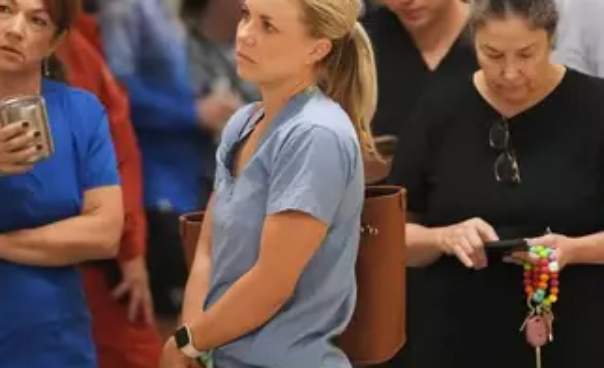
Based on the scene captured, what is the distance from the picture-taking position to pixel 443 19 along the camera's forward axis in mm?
7976

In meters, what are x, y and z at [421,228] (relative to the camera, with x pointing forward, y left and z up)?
(7.10, -0.19, -0.07)

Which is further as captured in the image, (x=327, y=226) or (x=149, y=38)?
(x=149, y=38)

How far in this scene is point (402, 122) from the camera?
7.94 metres

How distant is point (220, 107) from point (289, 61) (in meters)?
4.55

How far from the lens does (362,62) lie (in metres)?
6.30

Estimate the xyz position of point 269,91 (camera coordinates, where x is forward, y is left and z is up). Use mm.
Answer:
(6152, 46, 131)

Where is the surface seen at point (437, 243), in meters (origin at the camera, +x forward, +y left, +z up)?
(6.97, -0.22, -0.09)

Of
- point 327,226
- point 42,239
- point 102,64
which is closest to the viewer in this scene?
point 327,226

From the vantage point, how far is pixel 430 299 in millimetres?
7223

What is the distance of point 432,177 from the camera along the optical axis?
7.21 meters

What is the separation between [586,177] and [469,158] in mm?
212

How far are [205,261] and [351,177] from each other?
33 cm

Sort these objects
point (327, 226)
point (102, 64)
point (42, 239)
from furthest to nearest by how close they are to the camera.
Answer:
point (102, 64), point (42, 239), point (327, 226)

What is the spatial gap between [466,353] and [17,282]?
2.44ft

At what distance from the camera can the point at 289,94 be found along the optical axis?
615cm

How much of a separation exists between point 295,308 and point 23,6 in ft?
3.93

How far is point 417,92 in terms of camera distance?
7.93 m

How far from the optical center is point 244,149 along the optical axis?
6203mm

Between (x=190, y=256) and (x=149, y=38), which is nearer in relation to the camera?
(x=190, y=256)

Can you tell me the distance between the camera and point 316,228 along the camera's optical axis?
19.5ft

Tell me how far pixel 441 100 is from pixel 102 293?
228cm
